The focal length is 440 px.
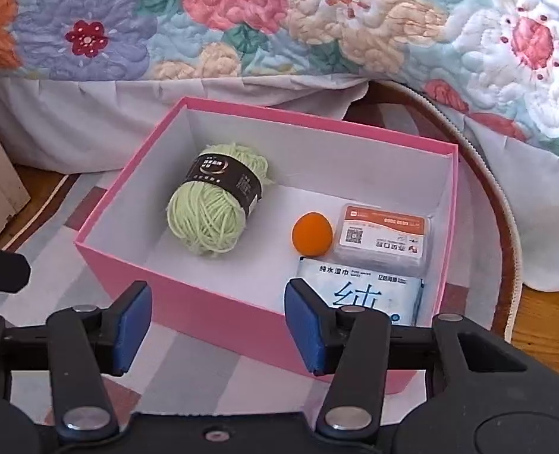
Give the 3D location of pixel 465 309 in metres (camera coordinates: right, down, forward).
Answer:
(0.183, 0.082, 0.402)

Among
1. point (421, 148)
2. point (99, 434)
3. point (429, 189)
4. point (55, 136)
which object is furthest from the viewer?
point (55, 136)

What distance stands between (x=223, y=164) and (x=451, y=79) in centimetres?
22.7

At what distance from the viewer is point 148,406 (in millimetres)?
352

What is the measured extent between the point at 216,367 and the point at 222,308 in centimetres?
9.6

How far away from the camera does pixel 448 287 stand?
42.0 cm

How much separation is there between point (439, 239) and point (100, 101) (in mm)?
393

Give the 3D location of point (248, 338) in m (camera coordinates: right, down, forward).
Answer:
(-0.023, 0.088, 0.342)

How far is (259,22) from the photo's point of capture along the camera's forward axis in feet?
1.371

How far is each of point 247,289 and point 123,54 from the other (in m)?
0.289

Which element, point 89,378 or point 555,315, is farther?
point 555,315

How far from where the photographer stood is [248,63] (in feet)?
1.493

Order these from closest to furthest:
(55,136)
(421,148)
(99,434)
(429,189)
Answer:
(99,434) → (421,148) → (429,189) → (55,136)

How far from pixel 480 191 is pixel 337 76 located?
0.610 ft

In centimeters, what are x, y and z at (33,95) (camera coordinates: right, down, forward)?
(-29.5, -15.7, 45.9)

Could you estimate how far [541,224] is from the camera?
37.5 centimetres

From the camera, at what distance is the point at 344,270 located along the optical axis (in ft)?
1.344

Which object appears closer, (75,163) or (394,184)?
(394,184)

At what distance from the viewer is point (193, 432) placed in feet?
0.181

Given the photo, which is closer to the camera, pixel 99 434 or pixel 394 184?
pixel 99 434

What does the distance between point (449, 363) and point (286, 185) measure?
1.404 ft

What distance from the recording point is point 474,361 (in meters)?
0.084

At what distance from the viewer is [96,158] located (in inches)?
20.35
